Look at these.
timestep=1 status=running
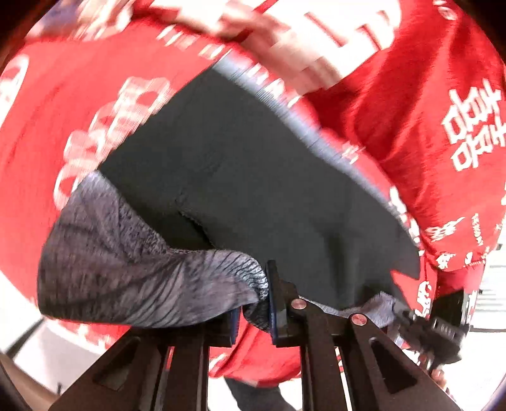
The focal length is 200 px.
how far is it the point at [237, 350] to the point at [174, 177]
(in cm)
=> 22.7 cm
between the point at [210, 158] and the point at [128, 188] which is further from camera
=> the point at [210, 158]
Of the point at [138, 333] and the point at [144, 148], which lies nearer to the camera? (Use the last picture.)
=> the point at [138, 333]
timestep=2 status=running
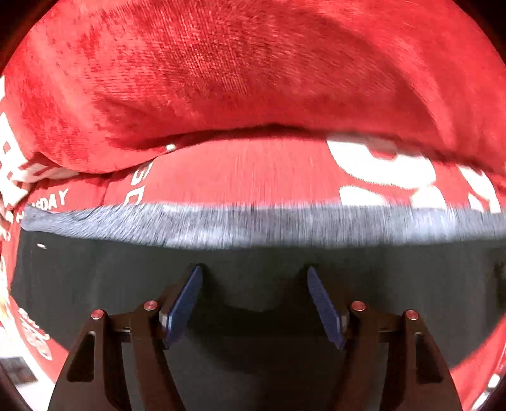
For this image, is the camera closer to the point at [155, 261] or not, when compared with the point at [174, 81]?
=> no
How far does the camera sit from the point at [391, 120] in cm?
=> 11.0 cm
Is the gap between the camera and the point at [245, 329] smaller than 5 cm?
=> no
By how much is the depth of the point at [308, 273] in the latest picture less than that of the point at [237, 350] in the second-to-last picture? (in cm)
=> 10.6 cm
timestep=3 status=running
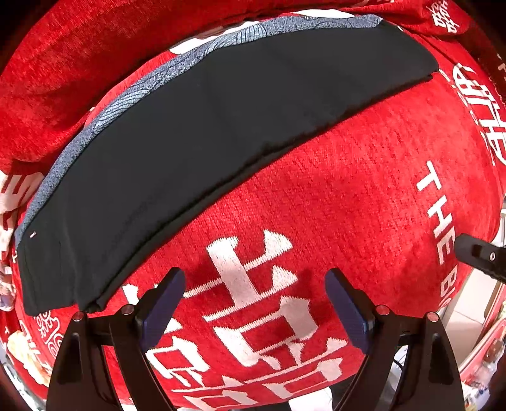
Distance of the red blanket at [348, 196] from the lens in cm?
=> 14.1 cm
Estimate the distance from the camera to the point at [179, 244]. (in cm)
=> 15.1 cm
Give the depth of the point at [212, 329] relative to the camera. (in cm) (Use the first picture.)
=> 6.6 cm
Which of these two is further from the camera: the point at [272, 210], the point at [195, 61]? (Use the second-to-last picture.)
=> the point at [272, 210]
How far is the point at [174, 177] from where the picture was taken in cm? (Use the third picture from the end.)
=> 18.0 cm
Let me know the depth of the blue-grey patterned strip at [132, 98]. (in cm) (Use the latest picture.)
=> 15.0 cm
